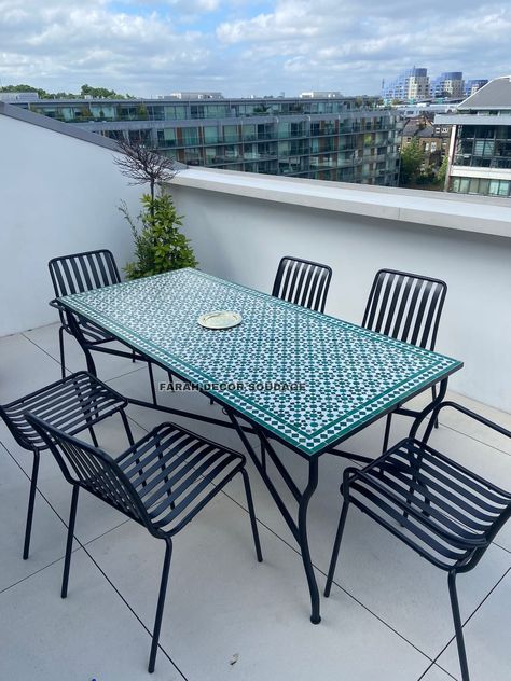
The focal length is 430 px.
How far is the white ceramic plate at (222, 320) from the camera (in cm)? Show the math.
Edges: (197, 322), (242, 318)
Actual span ~ 20.3 cm
Span in pixels = sqrt((242 - 197)**2 + (322 - 318)**2) = 45 px
Distance from the camera = focal length * actual span / span in pixels = 430 * 20.3 / 45 = 194.0 cm
